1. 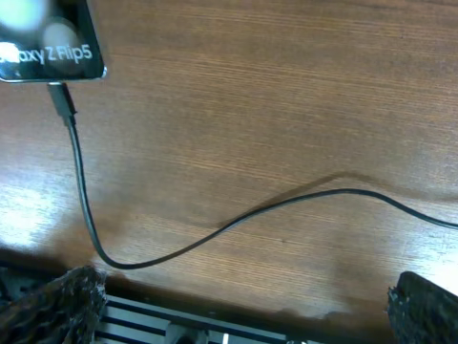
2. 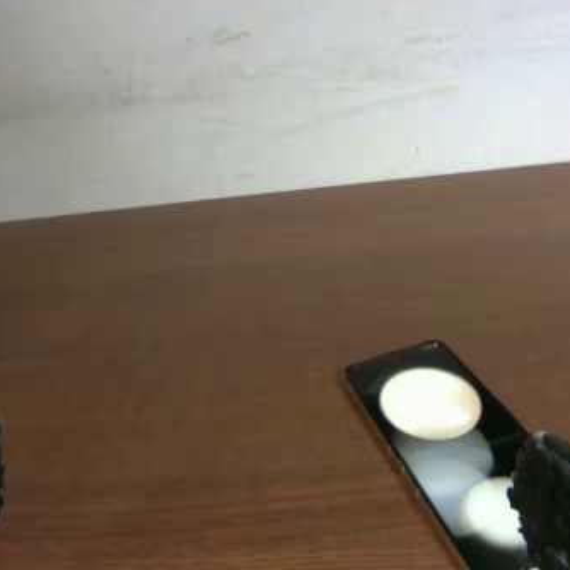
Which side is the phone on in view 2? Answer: right
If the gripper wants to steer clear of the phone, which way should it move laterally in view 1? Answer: right
